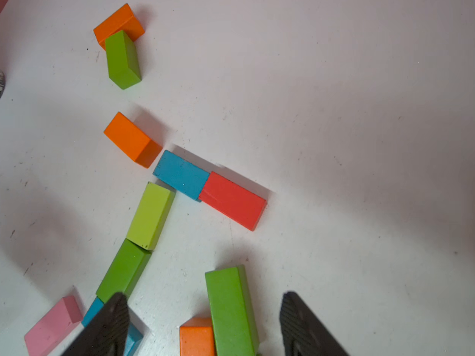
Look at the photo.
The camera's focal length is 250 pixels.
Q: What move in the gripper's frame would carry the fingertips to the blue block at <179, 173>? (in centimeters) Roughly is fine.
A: The hand-frame displacement from the fingertips to the blue block at <179, 173> is 3 cm to the left, 4 cm down and 17 cm forward.
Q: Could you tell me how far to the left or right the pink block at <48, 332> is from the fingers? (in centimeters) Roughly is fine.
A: I'd say 16 cm to the left.
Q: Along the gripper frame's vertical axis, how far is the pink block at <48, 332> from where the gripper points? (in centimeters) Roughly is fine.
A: The TCP, moving up or down in the tool frame to center on the pink block at <48, 332>, needs to go 18 cm down.
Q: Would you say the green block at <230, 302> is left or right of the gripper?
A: Right for the green block at <230, 302>.
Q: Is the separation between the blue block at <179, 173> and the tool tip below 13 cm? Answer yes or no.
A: no
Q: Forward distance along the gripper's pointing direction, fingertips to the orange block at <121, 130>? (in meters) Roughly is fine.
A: I'd say 0.21 m.
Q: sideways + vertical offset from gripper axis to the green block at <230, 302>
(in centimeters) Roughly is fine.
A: It's 2 cm to the right and 10 cm down in the gripper's frame.
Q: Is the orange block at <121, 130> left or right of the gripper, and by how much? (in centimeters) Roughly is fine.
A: 10 cm to the left, approximately.
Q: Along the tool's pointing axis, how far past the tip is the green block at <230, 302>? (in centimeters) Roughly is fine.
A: The green block at <230, 302>: 7 cm.
